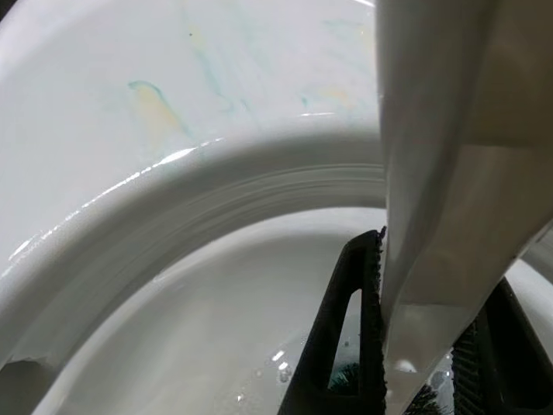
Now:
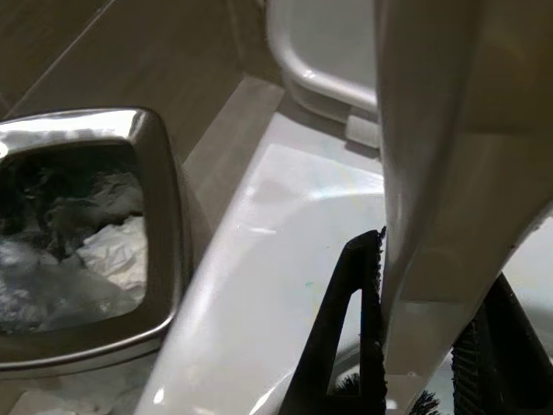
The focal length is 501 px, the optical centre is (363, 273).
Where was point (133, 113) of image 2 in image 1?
out of view
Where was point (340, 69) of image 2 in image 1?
out of view
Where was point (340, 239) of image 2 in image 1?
[185, 37]
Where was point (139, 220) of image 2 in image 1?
hidden
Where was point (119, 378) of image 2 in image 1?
out of view
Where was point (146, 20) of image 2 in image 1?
out of view
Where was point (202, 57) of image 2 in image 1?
out of view
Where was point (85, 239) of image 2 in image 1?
out of view
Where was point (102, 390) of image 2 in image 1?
out of view
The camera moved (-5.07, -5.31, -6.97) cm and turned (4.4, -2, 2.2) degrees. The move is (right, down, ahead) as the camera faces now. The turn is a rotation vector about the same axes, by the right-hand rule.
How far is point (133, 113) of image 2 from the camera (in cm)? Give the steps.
Same point in image 1: out of view, so can't triangulate
Depth by eye ≈ 42.4 cm
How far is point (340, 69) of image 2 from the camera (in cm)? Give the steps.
Same point in image 1: out of view, so can't triangulate
Depth by eye ≈ 24.5 cm
